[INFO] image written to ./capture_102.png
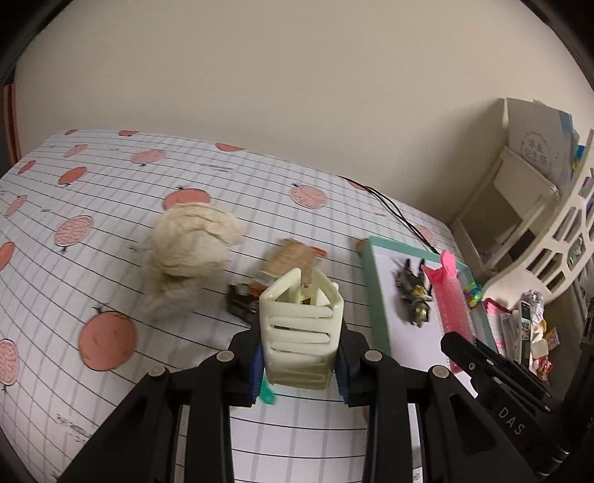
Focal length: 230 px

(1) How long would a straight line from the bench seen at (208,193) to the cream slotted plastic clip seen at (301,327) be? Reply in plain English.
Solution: 291 mm or so.
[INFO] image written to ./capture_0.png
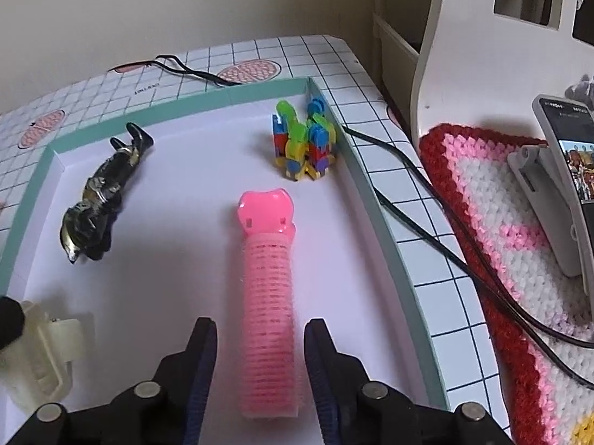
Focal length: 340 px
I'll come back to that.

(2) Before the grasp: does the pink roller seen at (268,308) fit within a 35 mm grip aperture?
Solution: yes
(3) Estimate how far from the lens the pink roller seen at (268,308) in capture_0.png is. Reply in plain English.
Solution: It's 136 mm away.
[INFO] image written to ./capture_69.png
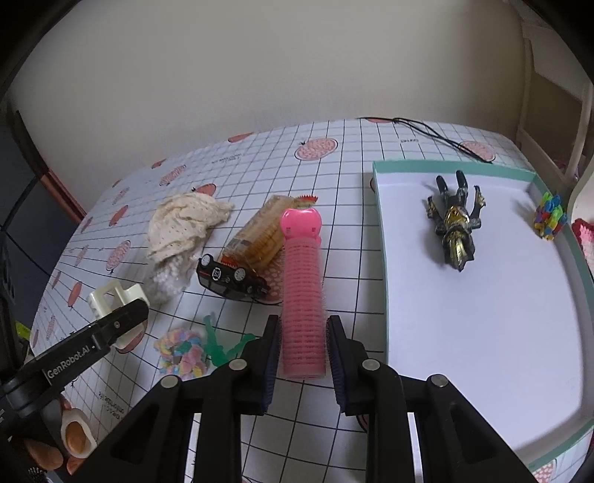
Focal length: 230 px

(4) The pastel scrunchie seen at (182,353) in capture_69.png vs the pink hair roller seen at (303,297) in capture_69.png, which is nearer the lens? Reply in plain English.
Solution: The pink hair roller is nearer.
